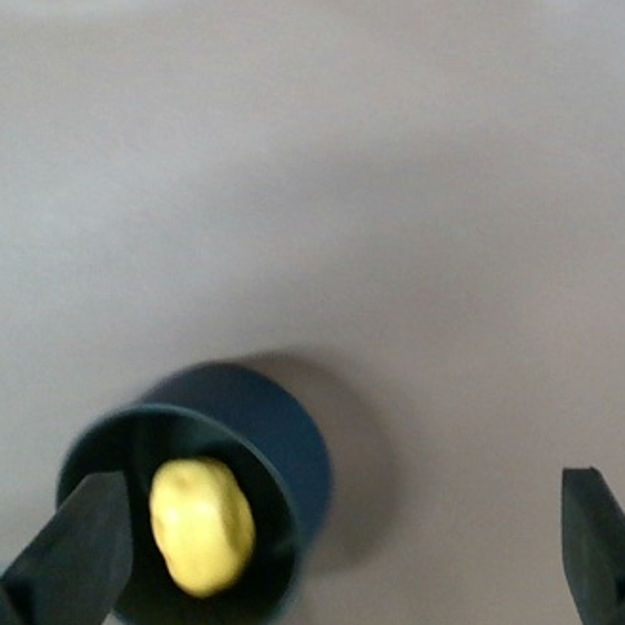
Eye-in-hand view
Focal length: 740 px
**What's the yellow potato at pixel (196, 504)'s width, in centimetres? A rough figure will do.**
7 centimetres.

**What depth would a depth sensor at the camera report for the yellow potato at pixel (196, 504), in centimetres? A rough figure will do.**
49 centimetres.

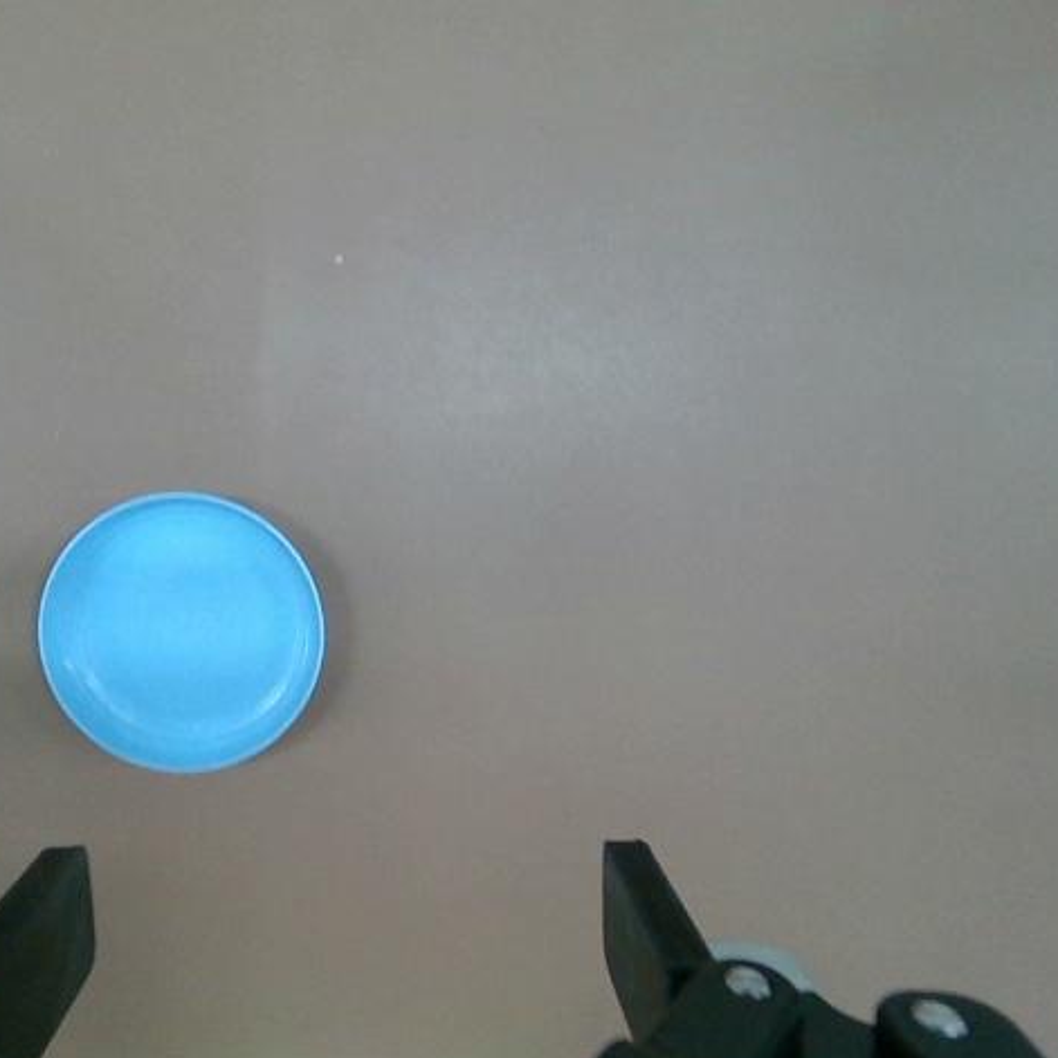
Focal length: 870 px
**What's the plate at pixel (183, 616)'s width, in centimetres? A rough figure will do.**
20 centimetres.

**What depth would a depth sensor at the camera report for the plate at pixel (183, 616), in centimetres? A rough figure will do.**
62 centimetres.

